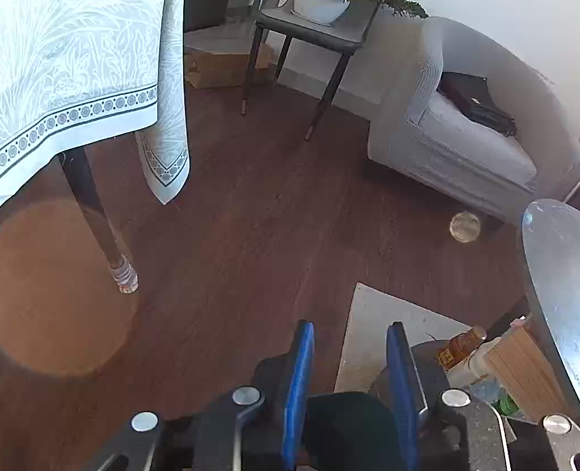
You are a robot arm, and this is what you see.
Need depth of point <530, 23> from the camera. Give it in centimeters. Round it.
Approximately 107cm.
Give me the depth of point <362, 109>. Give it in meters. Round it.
Approximately 1.64m.
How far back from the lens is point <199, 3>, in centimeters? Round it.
Approximately 198cm.
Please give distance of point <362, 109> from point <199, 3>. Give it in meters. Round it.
Approximately 1.49m.
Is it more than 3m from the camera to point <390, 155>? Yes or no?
No.
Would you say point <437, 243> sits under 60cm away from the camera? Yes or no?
No.
